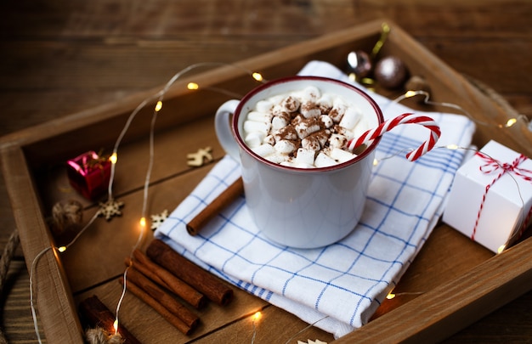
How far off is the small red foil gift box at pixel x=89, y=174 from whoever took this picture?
60.4 cm.
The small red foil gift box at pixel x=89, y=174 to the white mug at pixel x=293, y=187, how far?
15.5 cm.
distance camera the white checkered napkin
56.4 cm.
